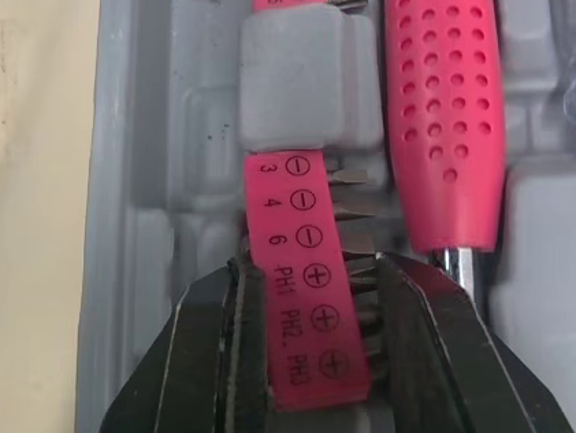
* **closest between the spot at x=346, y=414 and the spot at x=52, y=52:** spot at x=346, y=414
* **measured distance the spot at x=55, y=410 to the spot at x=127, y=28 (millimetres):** 91
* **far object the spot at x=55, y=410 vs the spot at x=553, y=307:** spot at x=55, y=410
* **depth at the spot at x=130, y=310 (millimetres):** 113
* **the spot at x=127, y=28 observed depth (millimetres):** 123
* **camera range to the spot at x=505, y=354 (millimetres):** 67
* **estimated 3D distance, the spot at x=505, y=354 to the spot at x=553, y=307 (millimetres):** 33
